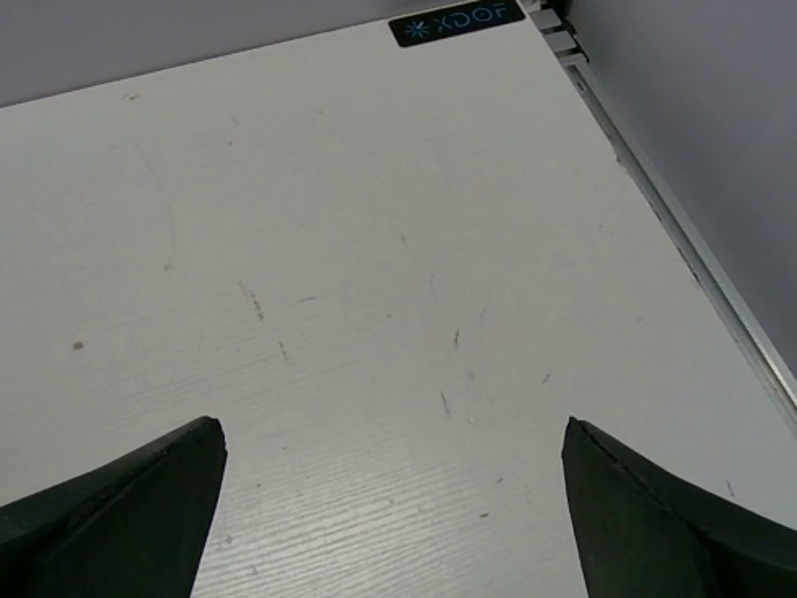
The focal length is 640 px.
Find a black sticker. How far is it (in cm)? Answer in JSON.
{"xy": [480, 15], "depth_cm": 51.9}
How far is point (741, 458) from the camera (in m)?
0.37
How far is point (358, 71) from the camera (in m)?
0.49
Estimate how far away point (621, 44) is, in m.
0.51
